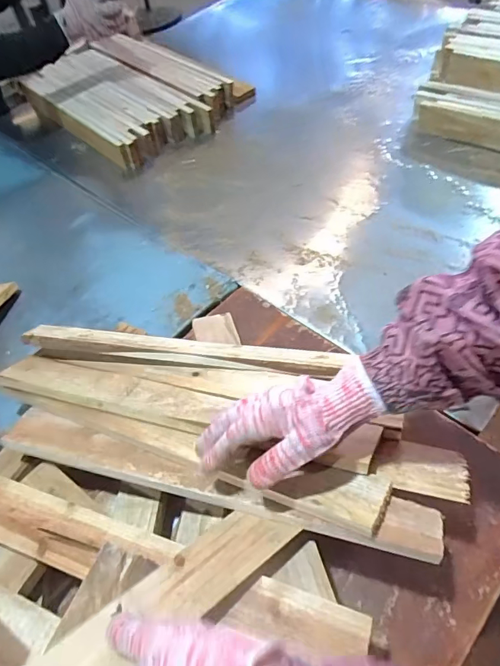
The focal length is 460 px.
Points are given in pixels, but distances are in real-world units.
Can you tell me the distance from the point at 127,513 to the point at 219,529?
134 millimetres

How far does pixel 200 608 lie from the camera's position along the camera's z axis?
0.38 metres

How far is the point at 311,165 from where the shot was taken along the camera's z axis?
97.4 cm

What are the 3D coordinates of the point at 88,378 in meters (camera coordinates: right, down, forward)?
(-0.207, 0.058, 0.580)

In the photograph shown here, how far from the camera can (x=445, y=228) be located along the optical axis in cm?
81.6

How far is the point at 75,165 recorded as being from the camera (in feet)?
3.40

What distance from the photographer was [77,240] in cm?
88.9

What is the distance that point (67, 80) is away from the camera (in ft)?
3.98

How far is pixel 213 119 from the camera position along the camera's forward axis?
109.3cm

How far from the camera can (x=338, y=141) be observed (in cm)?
101.7

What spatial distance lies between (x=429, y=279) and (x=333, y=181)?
0.60m

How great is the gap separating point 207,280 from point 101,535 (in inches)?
17.16

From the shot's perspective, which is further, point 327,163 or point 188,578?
point 327,163

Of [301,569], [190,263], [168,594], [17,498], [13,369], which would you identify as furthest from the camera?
[190,263]

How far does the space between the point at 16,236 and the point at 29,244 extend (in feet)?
0.20

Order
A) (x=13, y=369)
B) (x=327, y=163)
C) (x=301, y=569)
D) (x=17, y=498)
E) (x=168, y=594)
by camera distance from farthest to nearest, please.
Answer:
(x=327, y=163), (x=13, y=369), (x=17, y=498), (x=301, y=569), (x=168, y=594)

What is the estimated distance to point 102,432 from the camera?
1.742ft

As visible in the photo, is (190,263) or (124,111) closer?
(190,263)

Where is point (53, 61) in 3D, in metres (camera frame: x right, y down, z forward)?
(-0.509, -0.701, 1.183)

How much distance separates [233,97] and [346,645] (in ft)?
3.77

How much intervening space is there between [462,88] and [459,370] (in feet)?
2.85

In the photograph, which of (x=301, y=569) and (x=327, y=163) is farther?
(x=327, y=163)

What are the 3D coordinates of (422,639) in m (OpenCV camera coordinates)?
(0.170, 0.302, 0.449)
